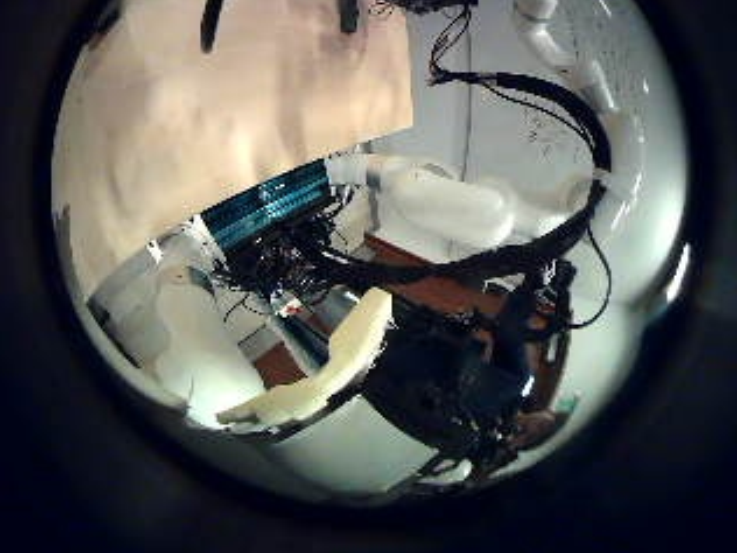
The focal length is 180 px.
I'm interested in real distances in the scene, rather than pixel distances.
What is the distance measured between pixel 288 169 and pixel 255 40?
0.26 meters

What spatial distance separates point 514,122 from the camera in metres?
0.51

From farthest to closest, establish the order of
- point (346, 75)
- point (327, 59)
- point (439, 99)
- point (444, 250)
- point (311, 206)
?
point (444, 250), point (439, 99), point (311, 206), point (346, 75), point (327, 59)

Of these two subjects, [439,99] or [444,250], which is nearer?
[439,99]

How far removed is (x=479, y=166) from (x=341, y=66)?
1031mm

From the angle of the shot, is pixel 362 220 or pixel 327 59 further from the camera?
pixel 362 220

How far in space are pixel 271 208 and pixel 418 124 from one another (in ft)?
3.61

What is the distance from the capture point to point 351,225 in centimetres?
164.5

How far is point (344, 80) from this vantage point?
0.22 meters

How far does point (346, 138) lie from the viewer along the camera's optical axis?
336 mm

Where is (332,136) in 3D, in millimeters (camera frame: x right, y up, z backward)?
(-88, 303, -306)

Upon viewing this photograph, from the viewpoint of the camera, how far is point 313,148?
11.58 inches

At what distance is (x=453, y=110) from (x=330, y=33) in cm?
93.0

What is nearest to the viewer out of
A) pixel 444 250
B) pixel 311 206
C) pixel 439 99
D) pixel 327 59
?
pixel 327 59

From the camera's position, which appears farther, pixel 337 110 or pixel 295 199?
pixel 295 199

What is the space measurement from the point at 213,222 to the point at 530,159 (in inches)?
54.39

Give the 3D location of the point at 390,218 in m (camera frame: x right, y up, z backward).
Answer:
(0.220, 0.554, -1.679)

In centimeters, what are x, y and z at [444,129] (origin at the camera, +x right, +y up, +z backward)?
(50.0, 85.1, -77.0)

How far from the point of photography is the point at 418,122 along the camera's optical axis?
81.6 centimetres

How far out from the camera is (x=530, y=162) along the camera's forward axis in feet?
2.06

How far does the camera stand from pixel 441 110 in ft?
2.23

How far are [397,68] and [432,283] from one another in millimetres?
1480

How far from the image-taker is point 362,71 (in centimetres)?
22.7
